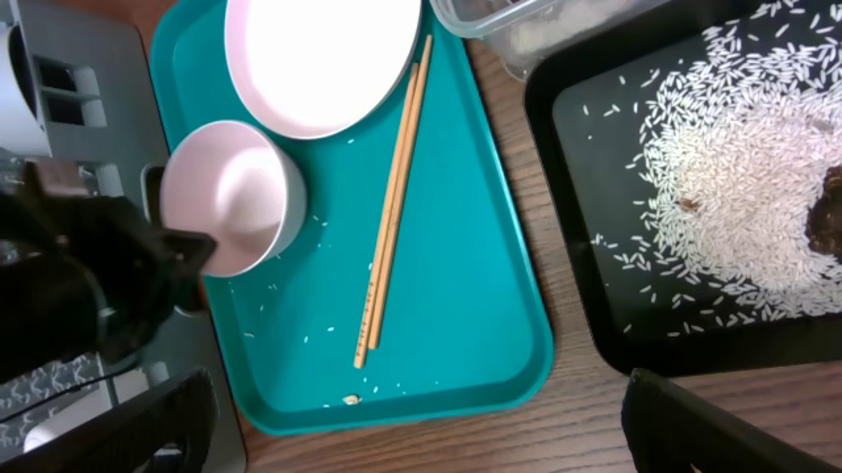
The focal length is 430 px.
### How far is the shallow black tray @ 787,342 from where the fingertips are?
about 23.7cm

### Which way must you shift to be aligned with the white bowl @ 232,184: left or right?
left

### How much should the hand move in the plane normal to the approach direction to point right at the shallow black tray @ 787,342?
right 19.6cm and down 7.4cm

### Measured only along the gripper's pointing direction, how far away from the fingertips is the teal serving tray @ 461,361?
about 17.5cm

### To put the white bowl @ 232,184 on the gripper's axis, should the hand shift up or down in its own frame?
down

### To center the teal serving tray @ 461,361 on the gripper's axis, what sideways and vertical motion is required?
right 3.1cm and down 14.5cm

